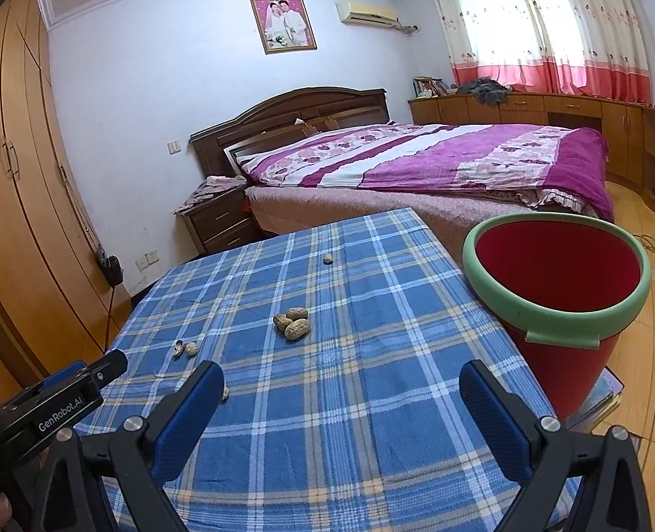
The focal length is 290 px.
range to the single nut at (327,259): 439 mm
camera depth of the blue plaid tablecloth at (339,425): 201 mm
camera depth of the spot at pixel (405,164): 1040 mm
point-to-point distance the blue plaid tablecloth at (339,425)–the single nut at (327,259): 272 mm
the spot at pixel (259,114) depth from viewpoint: 2076 mm
